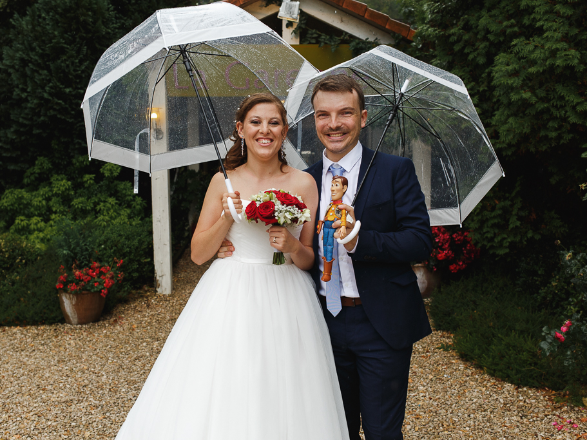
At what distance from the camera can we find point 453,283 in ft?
19.6

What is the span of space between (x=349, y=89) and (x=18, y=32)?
24.6 ft

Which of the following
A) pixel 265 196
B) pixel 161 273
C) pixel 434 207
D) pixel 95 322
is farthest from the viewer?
pixel 161 273

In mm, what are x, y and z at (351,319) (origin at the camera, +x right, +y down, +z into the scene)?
(258, 444, 2181)

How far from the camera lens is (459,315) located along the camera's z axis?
527cm

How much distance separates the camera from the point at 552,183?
462cm

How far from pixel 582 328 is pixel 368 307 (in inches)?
86.3

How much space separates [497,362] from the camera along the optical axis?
13.9 ft

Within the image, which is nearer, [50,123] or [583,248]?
[583,248]

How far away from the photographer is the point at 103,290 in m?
5.58

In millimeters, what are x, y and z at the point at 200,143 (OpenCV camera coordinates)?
(-563, -461, 2958)

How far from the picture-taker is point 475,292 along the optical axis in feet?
18.8

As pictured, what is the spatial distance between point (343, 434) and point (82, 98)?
6.70m

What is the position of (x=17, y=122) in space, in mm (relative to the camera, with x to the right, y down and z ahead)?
(-4215, -1497, 7401)

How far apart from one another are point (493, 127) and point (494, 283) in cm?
181

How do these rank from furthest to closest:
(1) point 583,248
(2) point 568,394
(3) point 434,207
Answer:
(1) point 583,248
(2) point 568,394
(3) point 434,207

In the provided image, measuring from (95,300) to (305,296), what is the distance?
419 cm

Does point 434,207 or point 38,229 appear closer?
point 434,207

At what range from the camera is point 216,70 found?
289 centimetres

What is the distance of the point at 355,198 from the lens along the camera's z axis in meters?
2.15

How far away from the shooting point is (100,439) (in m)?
3.45

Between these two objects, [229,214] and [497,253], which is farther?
[497,253]

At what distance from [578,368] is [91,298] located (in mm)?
4865
